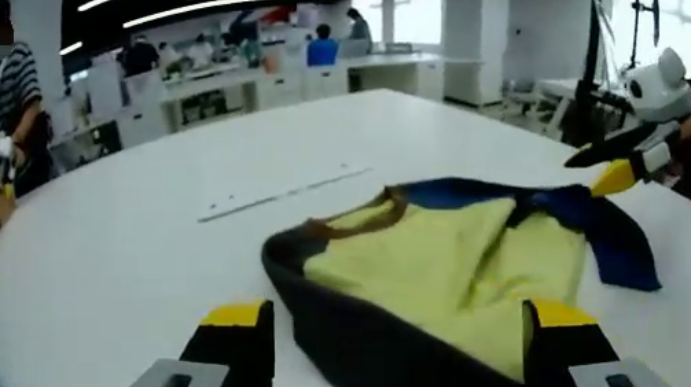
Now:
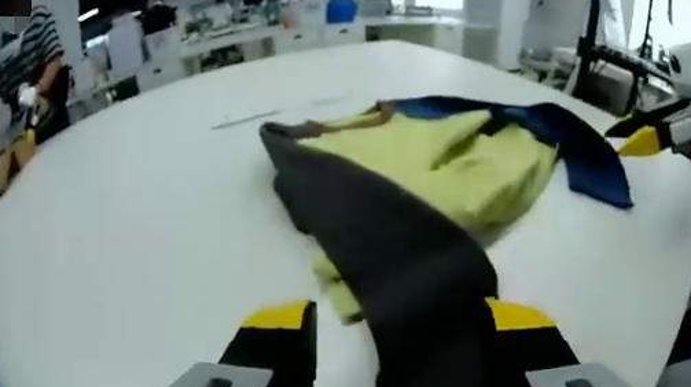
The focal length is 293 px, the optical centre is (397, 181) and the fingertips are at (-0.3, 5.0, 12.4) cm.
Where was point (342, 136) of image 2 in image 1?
[353, 245]
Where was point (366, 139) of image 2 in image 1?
[381, 251]
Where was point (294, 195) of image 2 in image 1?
[317, 347]
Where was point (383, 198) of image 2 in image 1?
[423, 356]
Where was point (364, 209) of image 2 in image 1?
[408, 378]
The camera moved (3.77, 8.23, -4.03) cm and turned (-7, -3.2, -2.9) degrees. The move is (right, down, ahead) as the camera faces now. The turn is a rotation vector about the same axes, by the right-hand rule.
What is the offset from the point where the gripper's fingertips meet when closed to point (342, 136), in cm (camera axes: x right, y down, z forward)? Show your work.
In image 1: (353, 245)
Lens distortion: small
Corrected for the turn = (353, 245) rotated by (7, 3.2, 2.9) degrees = (368, 206)
Parallax in y = 206 − 136 = 70 px
Pixels from centre = 206 − 181 = 25 px
Depth = (focal length × move down − pixels from centre × move ahead) / parallax = (293 × 8.23 − 25 × (-4.03)) / 70 = (2411.39 − (-100.75)) / 70 = 2512.14 / 70 = 35.9 cm
Right of the camera = (x − centre x) × depth / focal length = (342 − 397) × 35.9 / 293 = -6.7 cm
Down from the camera = (y − centre y) × depth / focal length = (136 − 181) × 35.9 / 293 = -5.5 cm
From the fingertips = (right, down, depth) − fingertips = (-6.7, -5.5, 35.9) − (-0.3, 5.0, 12.4) = (-6.4, -10.5, 23.5) cm
Is that point where the fingertips would close? no
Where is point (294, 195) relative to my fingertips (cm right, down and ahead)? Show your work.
In image 1: (317, 347)
Lens distortion: too large to triangulate
Depth ≈ 22.6 cm
Right of the camera ≈ -8.3 cm
Down from the camera ≈ 1.2 cm
From the fingertips = (right, down, depth) − fingertips = (-8.3, 1.2, 22.6) − (-0.3, 5.0, 12.4) = (-8.0, -3.8, 10.2) cm
Is that point where the fingertips would close? no
